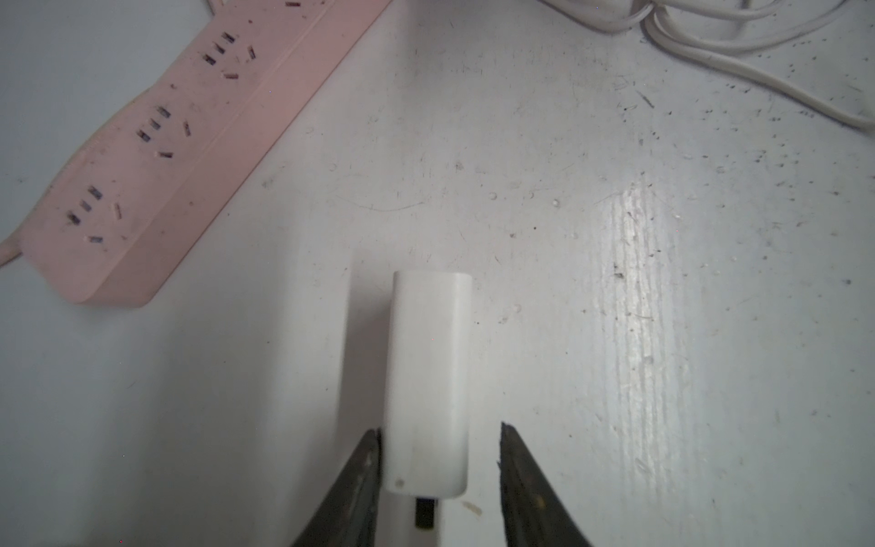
What's the left/right, up/down, in/out move that gets the jaws onto the white charger adapter at [429, 369]?
0.002 metres to the left, 0.021 metres up, 0.007 metres forward

